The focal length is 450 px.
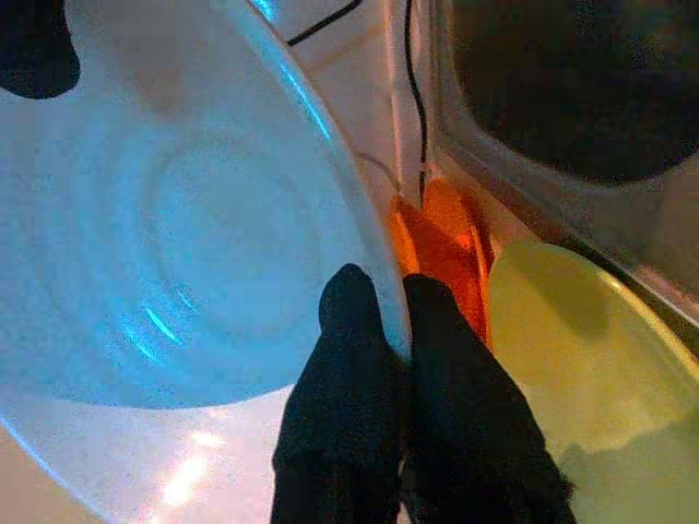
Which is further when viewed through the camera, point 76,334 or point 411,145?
point 411,145

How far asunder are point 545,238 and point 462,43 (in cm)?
22.6

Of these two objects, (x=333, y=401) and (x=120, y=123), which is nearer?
(x=333, y=401)

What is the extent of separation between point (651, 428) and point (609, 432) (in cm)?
3.0

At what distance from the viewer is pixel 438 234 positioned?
0.386m

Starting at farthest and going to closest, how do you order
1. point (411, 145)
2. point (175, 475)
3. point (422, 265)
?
1. point (411, 145)
2. point (422, 265)
3. point (175, 475)

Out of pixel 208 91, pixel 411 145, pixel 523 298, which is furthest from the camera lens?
pixel 411 145

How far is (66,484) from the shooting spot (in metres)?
0.162

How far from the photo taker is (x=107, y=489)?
165mm

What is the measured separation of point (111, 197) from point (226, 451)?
9.8 cm

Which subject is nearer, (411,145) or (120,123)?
(120,123)

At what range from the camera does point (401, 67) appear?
489 millimetres

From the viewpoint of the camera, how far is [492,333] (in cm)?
30.9

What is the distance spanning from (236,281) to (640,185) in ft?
0.494

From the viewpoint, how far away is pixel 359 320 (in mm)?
72

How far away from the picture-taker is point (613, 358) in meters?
0.188

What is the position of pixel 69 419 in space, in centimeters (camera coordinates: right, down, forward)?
(-10.6, 5.9, 17.0)

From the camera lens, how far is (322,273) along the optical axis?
0.121m

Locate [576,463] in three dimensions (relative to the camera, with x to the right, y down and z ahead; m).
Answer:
(0.118, 0.105, 0.234)

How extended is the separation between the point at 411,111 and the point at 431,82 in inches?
2.75

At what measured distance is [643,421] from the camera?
181 millimetres

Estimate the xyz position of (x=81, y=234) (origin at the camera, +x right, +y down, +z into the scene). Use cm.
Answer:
(-9.4, -1.0, 15.6)

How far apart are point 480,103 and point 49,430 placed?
1.161ft
